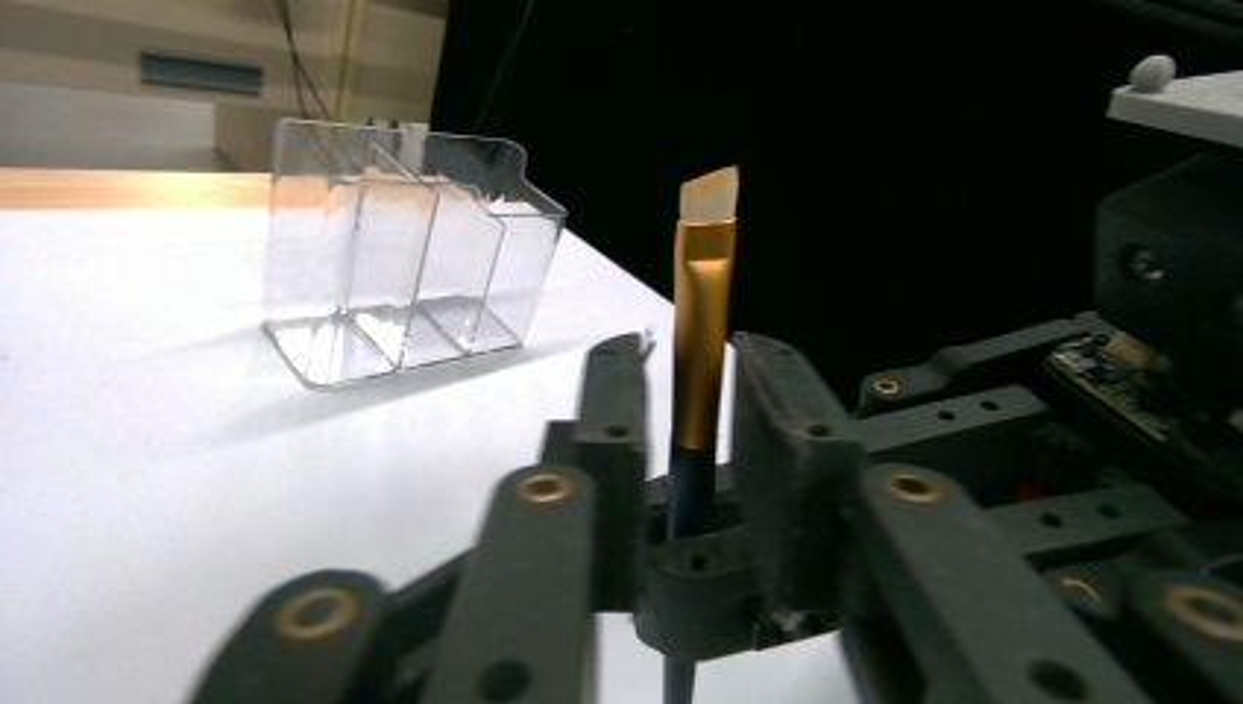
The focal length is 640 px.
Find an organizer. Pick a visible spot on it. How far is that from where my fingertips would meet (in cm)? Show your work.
Where the fingertips would meet: pixel (679, 388), depth: about 11.2 cm
Organizer: pixel (411, 224), depth: about 26.5 cm
Forward = object depth - fingertip depth = 26.5 - 11.2 = 15.3 cm
Right of the fingertips: about -9.7 cm
Down from the fingertips: about -5.9 cm
Distance = sqrt(forward^2 + right^2 + down^2) = sqrt(15.3^2 + (-9.7)^2 + (-5.9)^2) = 19.1 cm
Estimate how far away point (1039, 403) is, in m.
0.134
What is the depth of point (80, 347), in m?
0.255
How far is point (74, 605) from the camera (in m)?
0.177
